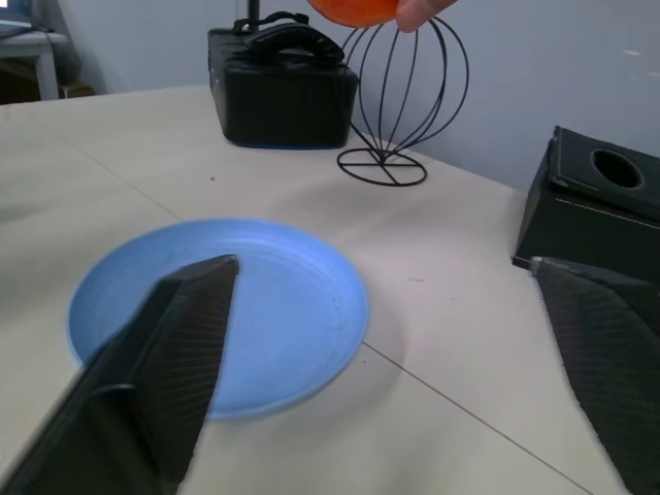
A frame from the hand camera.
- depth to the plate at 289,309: 31 cm.
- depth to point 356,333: 28 cm.
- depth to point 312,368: 26 cm.
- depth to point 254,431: 22 cm.
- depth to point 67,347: 26 cm.
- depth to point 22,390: 23 cm.
